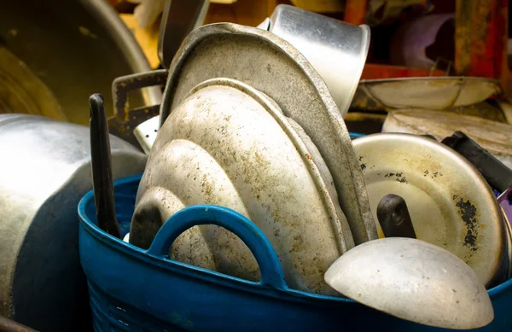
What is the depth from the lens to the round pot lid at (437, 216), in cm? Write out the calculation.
Opposite edges: (352, 140), (502, 279)
Actual span across the line of sight ~ 26.9 cm
Apparent span = sqrt((502 - 352)**2 + (279 - 140)**2) = 205 px
Focal length ~ 480 px
Distance from the camera = focal length * actual span / apparent span = 480 * 26.9 / 205 = 63.0 cm
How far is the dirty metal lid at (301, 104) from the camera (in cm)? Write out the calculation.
Opposite edges: (162, 98), (376, 228)
Actual span across the line of sight ~ 29.3 cm
Apparent span = sqrt((376 - 162)**2 + (228 - 98)**2) = 250 px
Distance from the camera = focal length * actual span / apparent span = 480 * 29.3 / 250 = 56.3 cm
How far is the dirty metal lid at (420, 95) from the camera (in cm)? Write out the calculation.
Opposite edges: (360, 89), (499, 89)
Actual span across the line of sight ~ 36.7 cm
Apparent span = 499 - 360 = 139 px
Distance from the camera = focal length * actual span / apparent span = 480 * 36.7 / 139 = 126.7 cm
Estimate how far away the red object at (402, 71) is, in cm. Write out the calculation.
Opposite edges: (363, 71), (444, 75)
Actual span across the line of sight ~ 26.4 cm
Apparent span = sqrt((444 - 363)**2 + (75 - 71)**2) = 81 px
Distance from the camera = focal length * actual span / apparent span = 480 * 26.4 / 81 = 156.4 cm
